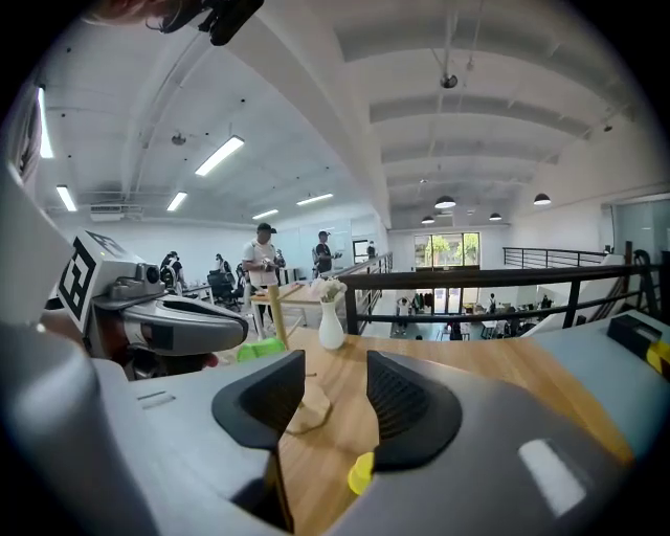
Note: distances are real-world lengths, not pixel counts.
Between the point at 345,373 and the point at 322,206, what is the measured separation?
5731 mm

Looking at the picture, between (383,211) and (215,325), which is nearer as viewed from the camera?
(215,325)

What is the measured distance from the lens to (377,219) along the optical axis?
513.6 cm

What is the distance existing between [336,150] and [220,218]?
5.34 metres

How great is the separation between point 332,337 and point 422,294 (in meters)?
8.00

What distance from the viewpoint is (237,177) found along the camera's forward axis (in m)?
3.69

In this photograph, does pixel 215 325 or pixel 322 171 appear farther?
pixel 322 171

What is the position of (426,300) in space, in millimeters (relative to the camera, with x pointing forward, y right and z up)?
(7209, 4536, -1440)

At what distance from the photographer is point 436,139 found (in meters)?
2.64

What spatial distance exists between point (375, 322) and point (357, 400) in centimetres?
197.0

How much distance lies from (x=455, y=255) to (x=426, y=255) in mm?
1237

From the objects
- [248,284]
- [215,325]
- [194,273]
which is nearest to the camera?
[215,325]

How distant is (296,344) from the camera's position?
2.191 feet

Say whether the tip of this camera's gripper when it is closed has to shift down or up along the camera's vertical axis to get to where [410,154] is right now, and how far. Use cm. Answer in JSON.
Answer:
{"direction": "up", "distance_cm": 303.7}

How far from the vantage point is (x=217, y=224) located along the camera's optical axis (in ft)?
15.31

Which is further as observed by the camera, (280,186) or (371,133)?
(280,186)

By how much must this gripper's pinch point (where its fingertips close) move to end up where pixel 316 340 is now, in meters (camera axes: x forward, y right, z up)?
(0.585, -0.079, -0.262)

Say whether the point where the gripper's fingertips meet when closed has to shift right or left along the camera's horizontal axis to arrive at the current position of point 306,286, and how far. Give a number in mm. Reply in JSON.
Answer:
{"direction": "left", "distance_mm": 363}

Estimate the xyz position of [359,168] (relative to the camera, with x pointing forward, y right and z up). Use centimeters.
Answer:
(173.5, 29.6, 128.2)

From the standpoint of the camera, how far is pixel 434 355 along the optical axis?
0.48 metres

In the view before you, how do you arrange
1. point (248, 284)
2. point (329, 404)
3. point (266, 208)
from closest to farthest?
point (329, 404), point (248, 284), point (266, 208)

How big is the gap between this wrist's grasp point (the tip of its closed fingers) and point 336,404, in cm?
37.8

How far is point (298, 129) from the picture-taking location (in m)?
2.43

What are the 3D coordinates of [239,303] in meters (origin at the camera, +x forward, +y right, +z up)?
(3.835, -2.581, -0.831)

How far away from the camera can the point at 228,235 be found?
516.0 cm

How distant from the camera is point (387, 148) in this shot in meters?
3.23

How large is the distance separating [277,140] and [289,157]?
2.240 ft
